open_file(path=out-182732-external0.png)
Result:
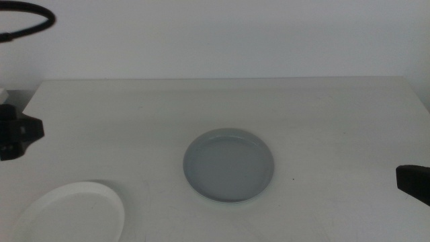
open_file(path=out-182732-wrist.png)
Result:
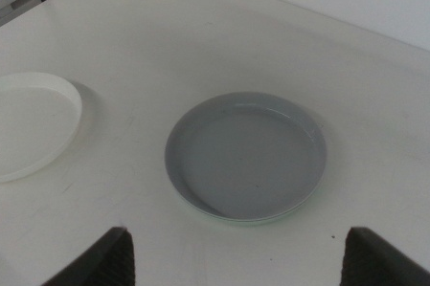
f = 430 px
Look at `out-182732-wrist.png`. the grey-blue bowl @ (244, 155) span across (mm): 185
